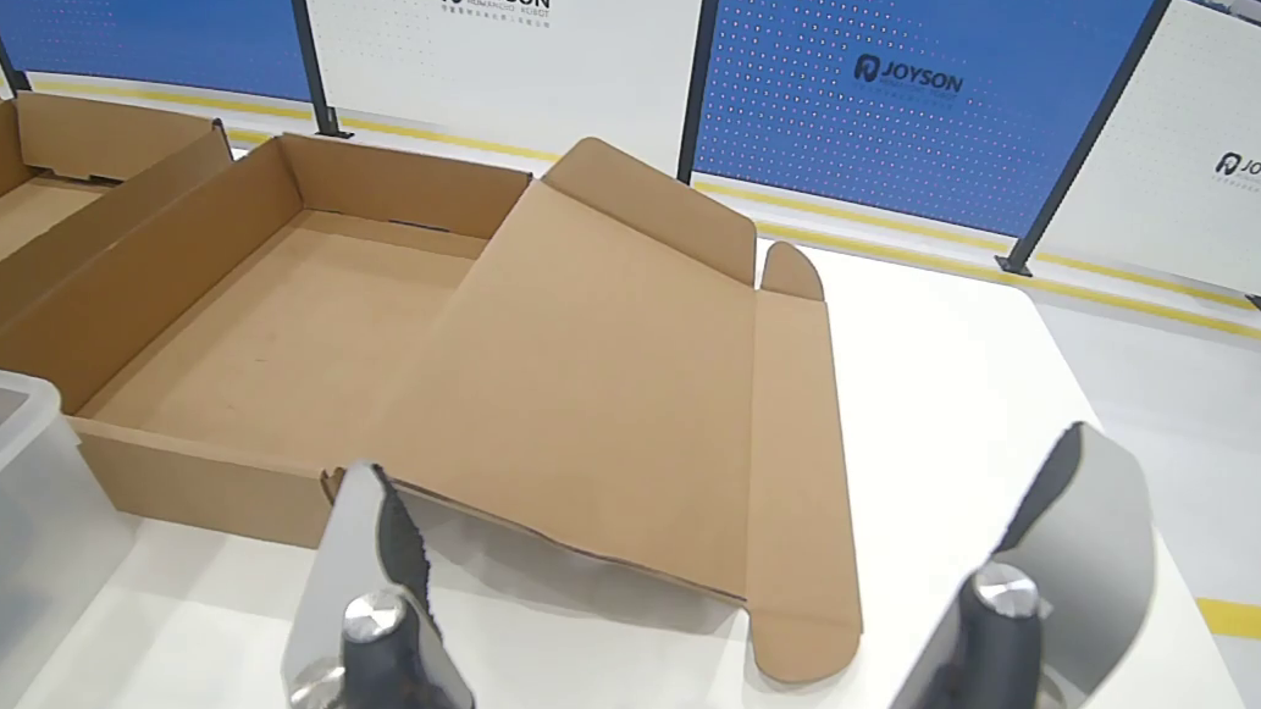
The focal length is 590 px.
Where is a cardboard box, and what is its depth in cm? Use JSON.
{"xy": [567, 356], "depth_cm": 35.3}
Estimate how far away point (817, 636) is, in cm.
29.8
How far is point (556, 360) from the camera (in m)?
0.35
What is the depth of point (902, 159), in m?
2.25
